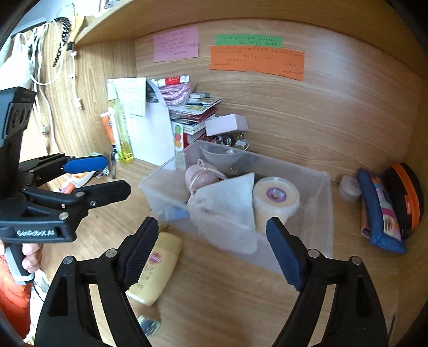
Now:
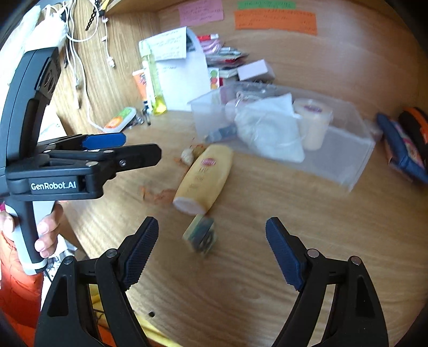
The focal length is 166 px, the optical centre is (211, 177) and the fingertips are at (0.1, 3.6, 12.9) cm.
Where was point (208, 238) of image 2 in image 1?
[151, 330]
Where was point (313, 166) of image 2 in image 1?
[264, 258]
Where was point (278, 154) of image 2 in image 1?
[228, 246]
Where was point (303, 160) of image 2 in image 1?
[255, 251]
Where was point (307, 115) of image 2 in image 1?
[266, 207]
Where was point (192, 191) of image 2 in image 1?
[137, 290]
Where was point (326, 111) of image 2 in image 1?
[290, 201]
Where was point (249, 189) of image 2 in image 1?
[193, 283]
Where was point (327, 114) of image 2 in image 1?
[290, 207]
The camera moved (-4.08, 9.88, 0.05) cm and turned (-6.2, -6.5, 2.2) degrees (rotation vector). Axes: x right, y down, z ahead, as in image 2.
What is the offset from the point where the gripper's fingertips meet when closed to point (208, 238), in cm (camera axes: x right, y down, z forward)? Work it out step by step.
Same point in image 1: (151, 330)
Lens distortion: too large to triangulate
Depth ≈ 13.0 cm
Right of the camera ≈ -0.3 cm
Down from the camera ≈ 5.0 cm
From the fingertips = (right, down, depth) - fingertips = (-0.3, 5.0, 13.0) - (0.1, 3.6, 12.9) = (-0.4, 1.4, 0.1) cm
Is that point where the fingertips would close? maybe
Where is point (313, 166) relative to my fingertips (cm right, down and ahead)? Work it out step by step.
Same point in image 1: (264, 258)
Lens distortion: too large to triangulate
Depth ≈ 18.3 cm
Right of the camera ≈ 13.1 cm
Down from the camera ≈ -1.4 cm
From the fingertips = (right, down, depth) - fingertips = (13.1, -1.4, 18.3) - (0.1, 3.6, 12.9) = (13.0, -5.0, 5.4) cm
Is that point where the fingertips would close? no
